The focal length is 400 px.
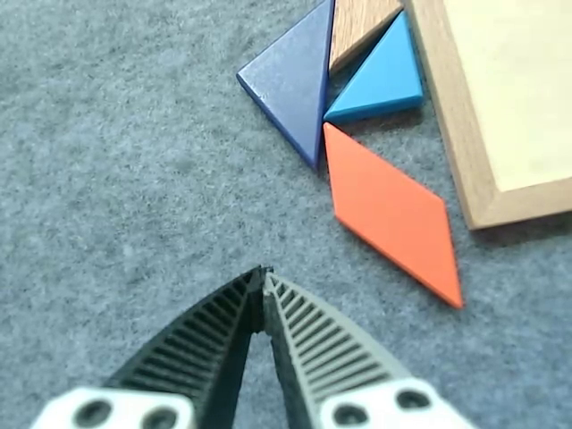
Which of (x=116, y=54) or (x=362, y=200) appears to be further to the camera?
(x=116, y=54)

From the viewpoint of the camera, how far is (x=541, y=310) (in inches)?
5.00

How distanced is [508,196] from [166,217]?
121 millimetres

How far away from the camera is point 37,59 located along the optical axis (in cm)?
18.4

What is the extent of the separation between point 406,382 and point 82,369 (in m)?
0.131

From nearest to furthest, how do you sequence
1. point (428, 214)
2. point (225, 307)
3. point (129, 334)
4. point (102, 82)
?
point (225, 307), point (428, 214), point (129, 334), point (102, 82)

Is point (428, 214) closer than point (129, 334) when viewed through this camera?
Yes

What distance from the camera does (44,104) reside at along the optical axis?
0.180 metres

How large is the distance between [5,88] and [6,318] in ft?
0.340

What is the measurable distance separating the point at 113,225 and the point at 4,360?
0.072 meters

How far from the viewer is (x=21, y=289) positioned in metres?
0.168

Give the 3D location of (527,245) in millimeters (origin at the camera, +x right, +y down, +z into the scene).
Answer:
(78, 10, 131)

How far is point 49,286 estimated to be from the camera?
165mm

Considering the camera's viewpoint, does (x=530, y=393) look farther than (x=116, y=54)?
No

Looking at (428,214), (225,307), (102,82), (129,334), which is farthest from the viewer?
(102,82)

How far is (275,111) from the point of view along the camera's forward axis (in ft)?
0.476

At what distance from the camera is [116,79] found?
0.569 feet

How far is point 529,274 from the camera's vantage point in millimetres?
129

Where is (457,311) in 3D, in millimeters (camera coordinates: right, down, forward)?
(56, 32, 132)

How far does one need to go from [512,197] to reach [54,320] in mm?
174

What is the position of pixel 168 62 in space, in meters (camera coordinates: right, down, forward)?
(-0.049, -0.064, 0.169)

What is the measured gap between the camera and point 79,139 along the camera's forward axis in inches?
6.78

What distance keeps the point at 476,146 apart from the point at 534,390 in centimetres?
7.8
